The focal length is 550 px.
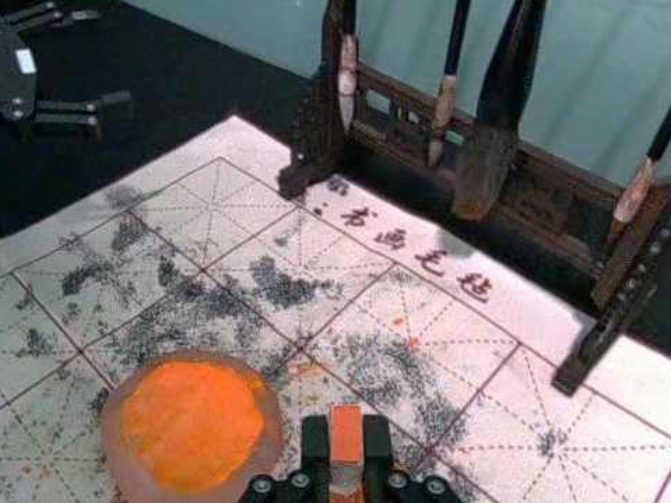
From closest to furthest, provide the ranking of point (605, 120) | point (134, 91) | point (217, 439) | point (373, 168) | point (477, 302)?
point (217, 439) → point (477, 302) → point (605, 120) → point (373, 168) → point (134, 91)

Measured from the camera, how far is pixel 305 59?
586 millimetres

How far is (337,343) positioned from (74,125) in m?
0.21

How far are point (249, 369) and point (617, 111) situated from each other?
1.049 ft

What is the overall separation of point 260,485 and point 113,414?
19.3cm

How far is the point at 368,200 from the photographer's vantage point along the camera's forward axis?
0.45 metres

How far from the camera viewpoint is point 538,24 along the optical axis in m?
0.27

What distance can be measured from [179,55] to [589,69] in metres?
0.44

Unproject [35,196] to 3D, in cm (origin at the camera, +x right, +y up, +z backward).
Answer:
(-25.1, 4.6, -45.1)

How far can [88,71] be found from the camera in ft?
1.98

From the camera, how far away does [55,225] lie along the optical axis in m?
0.43

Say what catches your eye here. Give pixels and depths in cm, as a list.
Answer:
- block (348,447): 15.5 cm

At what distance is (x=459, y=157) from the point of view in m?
0.32

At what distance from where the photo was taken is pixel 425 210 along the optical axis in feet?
1.45

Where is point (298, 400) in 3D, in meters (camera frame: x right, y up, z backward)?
(-0.022, -0.088, -0.322)

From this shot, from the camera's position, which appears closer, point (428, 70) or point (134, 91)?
point (428, 70)

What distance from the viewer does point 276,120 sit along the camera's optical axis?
535 mm
